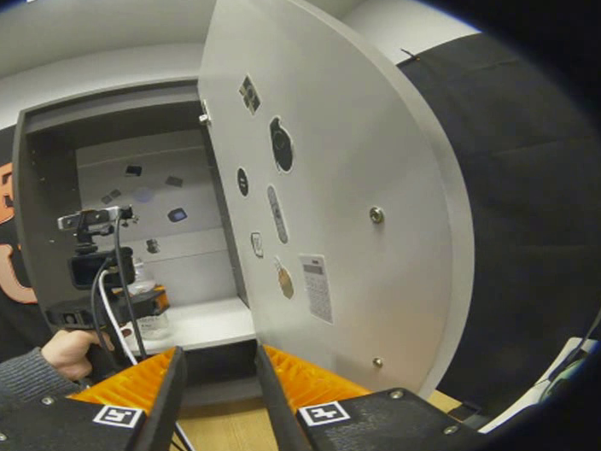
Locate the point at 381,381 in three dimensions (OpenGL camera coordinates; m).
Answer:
(0.060, -0.106, -0.142)

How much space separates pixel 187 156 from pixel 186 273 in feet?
1.390

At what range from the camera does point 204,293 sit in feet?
2.640

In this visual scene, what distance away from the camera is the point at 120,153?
663 millimetres

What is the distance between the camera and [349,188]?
14.7 centimetres

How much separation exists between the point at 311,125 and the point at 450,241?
0.112m

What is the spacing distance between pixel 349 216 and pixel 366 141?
5.0 cm

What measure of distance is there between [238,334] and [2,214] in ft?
3.258

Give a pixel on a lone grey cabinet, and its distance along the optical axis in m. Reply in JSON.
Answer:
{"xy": [44, 188], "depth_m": 0.372}

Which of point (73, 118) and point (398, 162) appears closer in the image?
point (398, 162)

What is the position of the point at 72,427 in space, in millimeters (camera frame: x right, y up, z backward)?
(-62, -72, -38)

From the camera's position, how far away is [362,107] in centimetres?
11.6

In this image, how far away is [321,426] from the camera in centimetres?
6.6

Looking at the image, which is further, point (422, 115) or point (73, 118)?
point (73, 118)

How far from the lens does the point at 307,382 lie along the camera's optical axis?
10.5 cm

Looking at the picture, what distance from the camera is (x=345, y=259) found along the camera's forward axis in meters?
0.167

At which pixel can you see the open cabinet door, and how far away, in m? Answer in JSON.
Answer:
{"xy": [343, 213], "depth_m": 0.159}

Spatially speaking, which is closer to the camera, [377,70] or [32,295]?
[377,70]

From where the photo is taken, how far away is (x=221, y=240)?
0.834 metres
